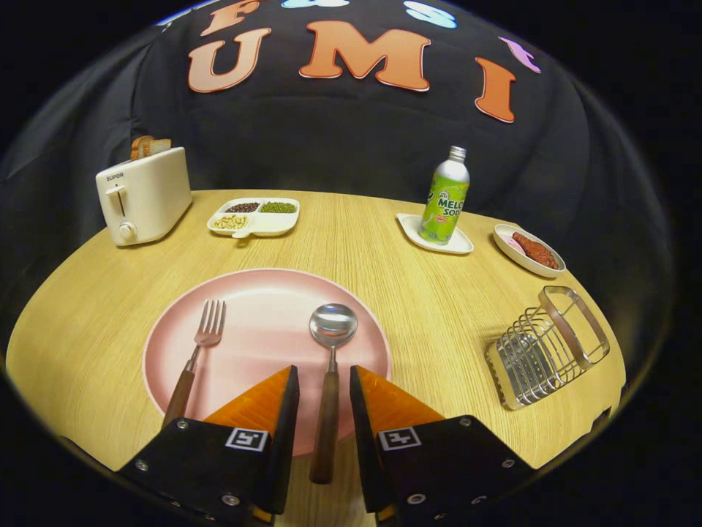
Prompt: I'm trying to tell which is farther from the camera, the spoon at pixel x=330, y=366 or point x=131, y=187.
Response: Point x=131, y=187.

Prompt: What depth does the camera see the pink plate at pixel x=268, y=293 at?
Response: Approximately 24.0 centimetres.

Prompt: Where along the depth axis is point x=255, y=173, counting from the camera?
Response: Approximately 61.3 centimetres.

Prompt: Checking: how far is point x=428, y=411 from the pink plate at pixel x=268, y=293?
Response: Approximately 20.4 centimetres.

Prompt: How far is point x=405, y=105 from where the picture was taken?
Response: Approximately 48.3 centimetres.

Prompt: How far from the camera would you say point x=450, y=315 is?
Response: Approximately 26.1 centimetres.

